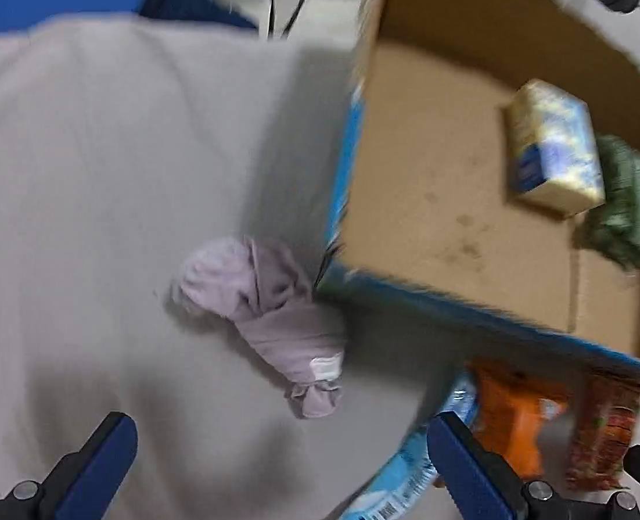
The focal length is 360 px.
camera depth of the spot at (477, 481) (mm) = 71
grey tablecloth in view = 1
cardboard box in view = 1
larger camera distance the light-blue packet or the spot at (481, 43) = spot at (481, 43)
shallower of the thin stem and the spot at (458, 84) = Not in view
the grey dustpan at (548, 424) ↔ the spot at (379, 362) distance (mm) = Not in view
